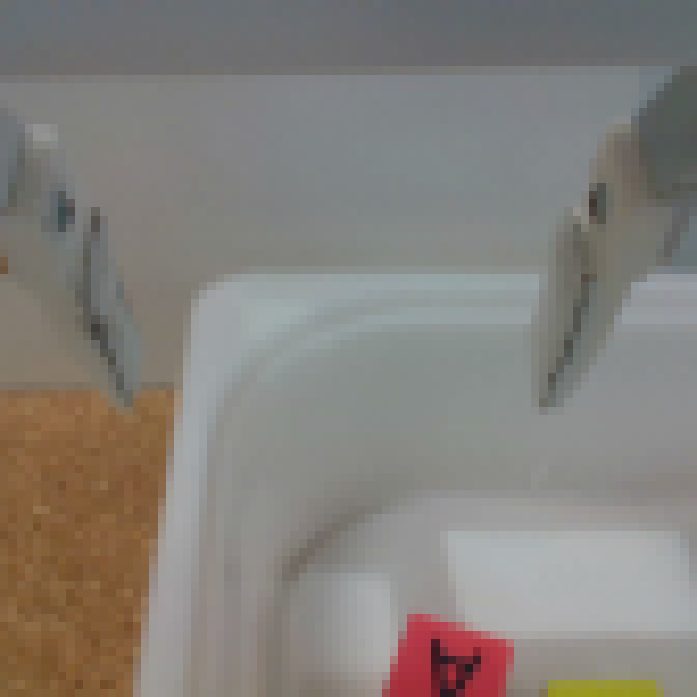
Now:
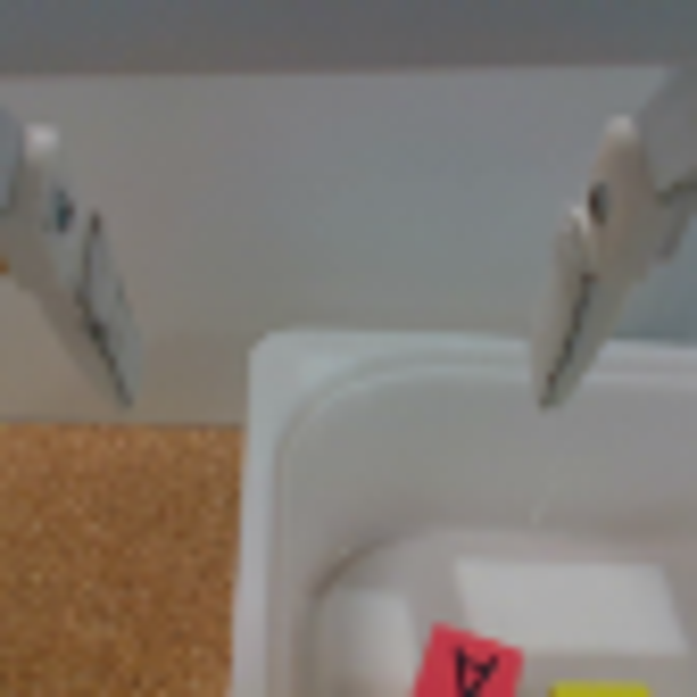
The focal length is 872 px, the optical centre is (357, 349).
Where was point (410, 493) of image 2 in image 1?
[391, 456]
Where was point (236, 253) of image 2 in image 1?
[186, 192]
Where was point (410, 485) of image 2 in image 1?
[390, 447]
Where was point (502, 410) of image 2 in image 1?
[489, 359]
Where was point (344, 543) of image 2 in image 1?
[318, 515]
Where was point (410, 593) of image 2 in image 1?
[393, 568]
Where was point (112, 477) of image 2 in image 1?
[65, 450]
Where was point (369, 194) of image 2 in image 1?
[332, 116]
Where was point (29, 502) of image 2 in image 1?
out of view
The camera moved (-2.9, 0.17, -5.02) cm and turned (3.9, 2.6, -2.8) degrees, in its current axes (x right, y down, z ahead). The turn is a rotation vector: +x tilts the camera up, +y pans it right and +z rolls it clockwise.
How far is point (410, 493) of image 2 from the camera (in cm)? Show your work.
Same point in image 1: (391, 456)
Lens distortion: small
With the camera's turn undone = (391, 456) rotated by (-3.9, -2.6, 2.8) degrees = (345, 517)
Disparity in x = 345 − 410 = -65 px
Pixels from centre = 345 − 357 = -12 px
Depth = (focal length × move right − pixels from centre × move ahead) ÷ disparity = (872 × (-2.9) − (-12) × (-5.02)) ÷ (-65) = (-2528.8 − 60.24) ÷ (-65) = -2589.04 ÷ (-65) = 39.8 cm
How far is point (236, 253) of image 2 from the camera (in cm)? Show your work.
Same point in image 1: (186, 192)
Lens distortion: small
With the camera's turn undone = (186, 192) rotated by (-3.9, -2.6, 2.8) degrees = (153, 242)
Disparity in x = 153 − 236 = -83 px
Pixels from centre = 153 − 357 = -204 px
Depth = (focal length × move right − pixels from centre × move ahead) ÷ disparity = (872 × (-2.9) − (-204) × (-5.02)) ÷ (-83) = (-2528.8 − 1024.08) ÷ (-83) = -3552.88 ÷ (-83) = 42.8 cm
